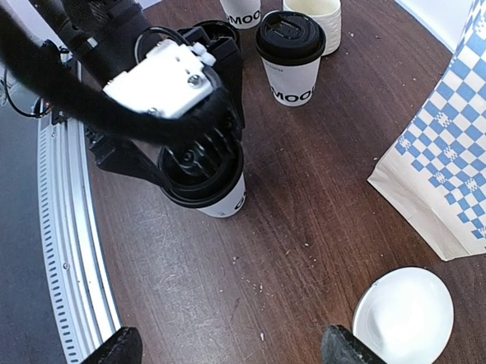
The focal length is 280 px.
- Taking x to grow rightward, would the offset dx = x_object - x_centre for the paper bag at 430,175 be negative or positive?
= positive
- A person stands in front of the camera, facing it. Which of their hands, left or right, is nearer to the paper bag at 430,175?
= left
